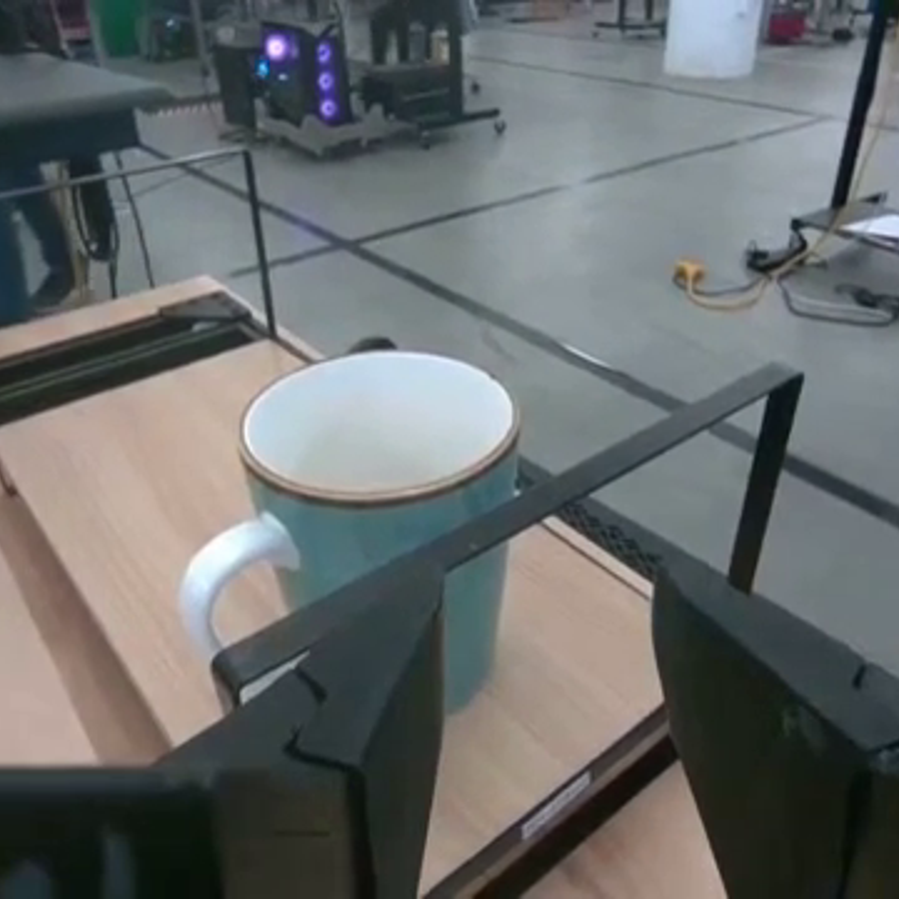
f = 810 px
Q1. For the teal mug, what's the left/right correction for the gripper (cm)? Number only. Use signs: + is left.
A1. 4.4

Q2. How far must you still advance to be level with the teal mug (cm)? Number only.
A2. 16.3

